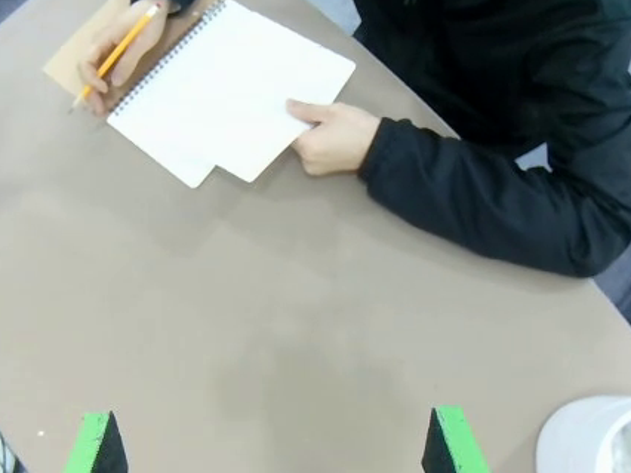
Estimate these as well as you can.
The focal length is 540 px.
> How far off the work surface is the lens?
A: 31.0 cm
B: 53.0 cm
B
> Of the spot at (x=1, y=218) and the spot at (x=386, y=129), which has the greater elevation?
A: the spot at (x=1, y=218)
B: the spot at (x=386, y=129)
B
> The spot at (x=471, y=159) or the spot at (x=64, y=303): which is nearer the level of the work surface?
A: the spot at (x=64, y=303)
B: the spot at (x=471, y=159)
A
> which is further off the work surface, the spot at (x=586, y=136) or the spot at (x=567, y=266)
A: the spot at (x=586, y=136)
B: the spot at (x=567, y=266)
A
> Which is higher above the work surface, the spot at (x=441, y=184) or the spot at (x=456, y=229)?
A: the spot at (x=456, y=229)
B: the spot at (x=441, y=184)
B
